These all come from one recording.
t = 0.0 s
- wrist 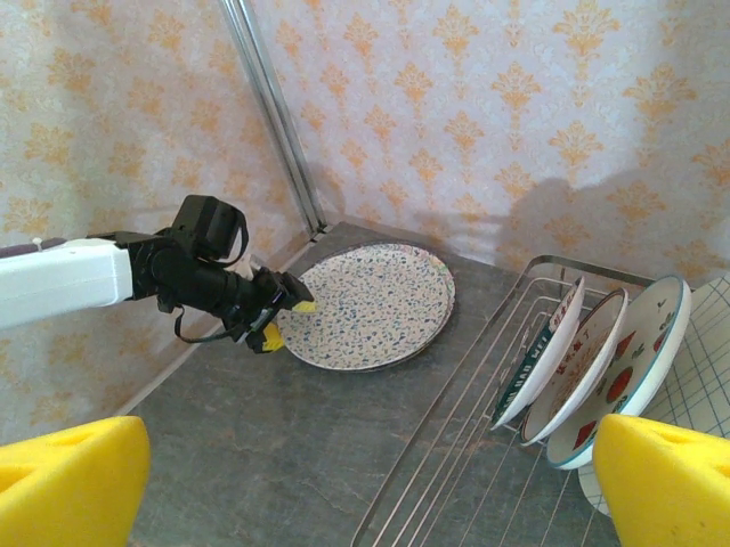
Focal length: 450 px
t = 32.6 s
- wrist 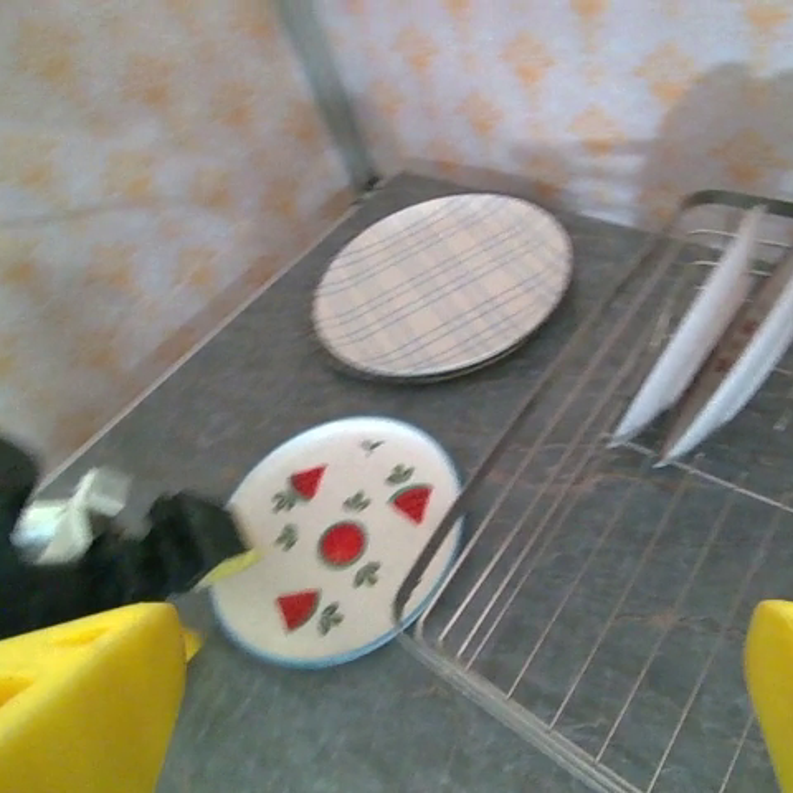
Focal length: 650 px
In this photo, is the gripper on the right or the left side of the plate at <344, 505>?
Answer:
right
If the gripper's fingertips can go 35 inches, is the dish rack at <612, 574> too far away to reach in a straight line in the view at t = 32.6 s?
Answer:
nope
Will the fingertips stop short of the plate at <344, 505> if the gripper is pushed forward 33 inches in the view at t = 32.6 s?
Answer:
nope
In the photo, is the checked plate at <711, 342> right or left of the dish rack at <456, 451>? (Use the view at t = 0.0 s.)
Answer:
right
